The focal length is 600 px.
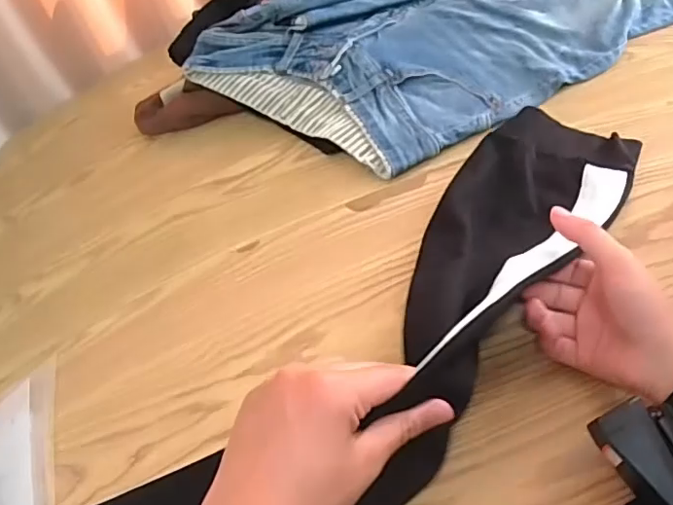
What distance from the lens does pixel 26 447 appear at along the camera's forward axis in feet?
1.657

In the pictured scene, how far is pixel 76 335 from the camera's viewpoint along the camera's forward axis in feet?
1.893

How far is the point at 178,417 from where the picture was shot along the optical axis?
46.8 cm

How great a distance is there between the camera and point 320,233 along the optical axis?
0.550m

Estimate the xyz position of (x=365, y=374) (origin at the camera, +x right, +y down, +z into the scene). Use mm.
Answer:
(13, 58, 280)

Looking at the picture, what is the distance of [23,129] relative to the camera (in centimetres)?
96.9

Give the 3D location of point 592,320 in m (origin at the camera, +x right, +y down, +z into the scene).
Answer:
(0.175, 0.044, 0.381)

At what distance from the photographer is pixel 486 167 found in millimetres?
519

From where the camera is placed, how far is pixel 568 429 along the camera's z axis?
0.359 meters

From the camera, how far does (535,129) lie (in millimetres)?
545

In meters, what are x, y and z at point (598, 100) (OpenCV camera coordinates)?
(0.255, -0.168, 0.565)

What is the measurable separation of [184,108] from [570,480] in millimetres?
621

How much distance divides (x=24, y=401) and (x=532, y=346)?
48.9 centimetres

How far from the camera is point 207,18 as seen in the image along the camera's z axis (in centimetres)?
73.9
